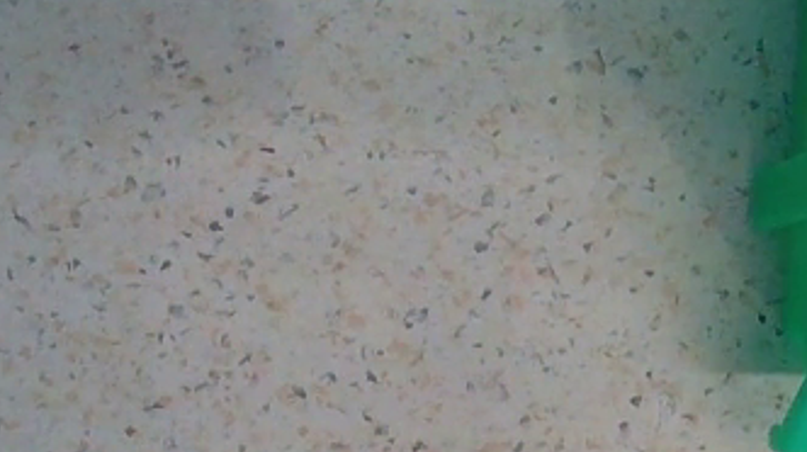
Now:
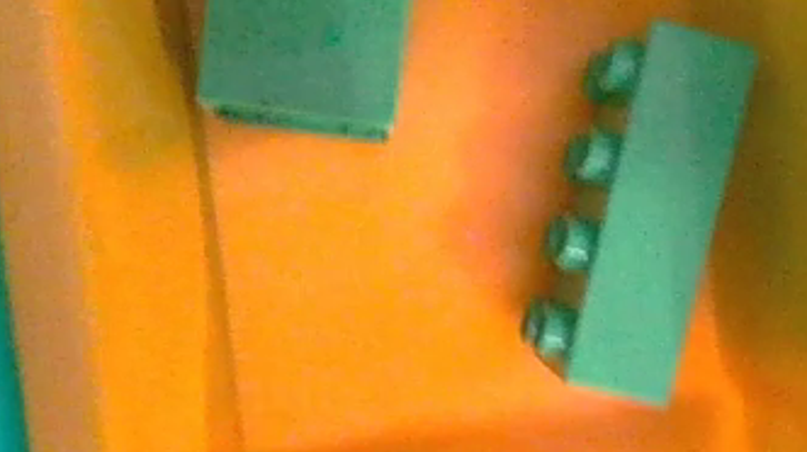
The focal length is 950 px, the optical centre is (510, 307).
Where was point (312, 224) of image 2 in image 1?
out of view
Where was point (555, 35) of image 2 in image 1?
out of view
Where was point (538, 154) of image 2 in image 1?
out of view
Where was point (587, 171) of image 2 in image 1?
out of view
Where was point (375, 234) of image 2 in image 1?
out of view
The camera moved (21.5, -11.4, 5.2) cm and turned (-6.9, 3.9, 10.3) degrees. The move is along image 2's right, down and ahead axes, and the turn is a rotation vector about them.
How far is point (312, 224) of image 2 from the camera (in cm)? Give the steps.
In image 1: out of view, so can't triangulate
Depth by eye ≈ 18.3 cm
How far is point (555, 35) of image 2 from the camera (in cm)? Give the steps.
In image 1: out of view, so can't triangulate
Depth by eye ≈ 18.6 cm
